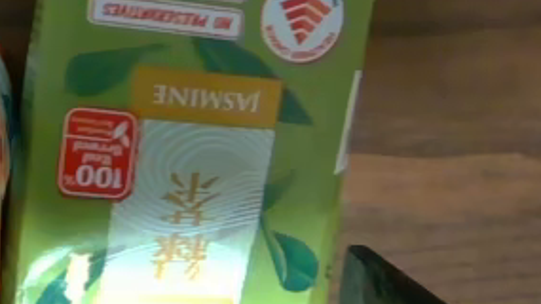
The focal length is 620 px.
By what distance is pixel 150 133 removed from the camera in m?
0.100

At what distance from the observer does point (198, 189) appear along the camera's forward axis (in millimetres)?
105

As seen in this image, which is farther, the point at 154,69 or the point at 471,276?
the point at 471,276

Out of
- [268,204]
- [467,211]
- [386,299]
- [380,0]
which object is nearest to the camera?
[386,299]

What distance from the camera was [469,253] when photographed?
170mm

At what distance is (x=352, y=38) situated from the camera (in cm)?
10.8

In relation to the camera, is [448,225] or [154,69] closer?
[154,69]

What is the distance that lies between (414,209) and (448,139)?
0.74 inches

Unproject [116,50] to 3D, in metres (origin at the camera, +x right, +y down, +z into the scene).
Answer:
(-0.024, -0.016, 0.094)

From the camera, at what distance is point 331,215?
0.387 ft

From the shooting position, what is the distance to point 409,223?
16.4 cm

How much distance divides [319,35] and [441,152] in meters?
0.067

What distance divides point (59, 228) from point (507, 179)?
114 mm

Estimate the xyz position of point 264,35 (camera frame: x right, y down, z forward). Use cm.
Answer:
(-0.1, -1.9, 10.1)

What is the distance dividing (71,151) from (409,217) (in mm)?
94

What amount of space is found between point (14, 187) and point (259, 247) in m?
0.044

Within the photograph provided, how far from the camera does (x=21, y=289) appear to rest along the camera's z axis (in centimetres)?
10.1

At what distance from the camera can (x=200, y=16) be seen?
97mm

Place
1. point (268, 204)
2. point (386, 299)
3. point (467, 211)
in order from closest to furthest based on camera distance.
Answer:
point (386, 299) → point (268, 204) → point (467, 211)

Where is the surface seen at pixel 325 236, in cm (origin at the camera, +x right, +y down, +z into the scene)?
(0.9, 1.5, 11.9)

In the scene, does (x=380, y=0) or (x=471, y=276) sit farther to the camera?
(x=471, y=276)

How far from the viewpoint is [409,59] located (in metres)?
0.152
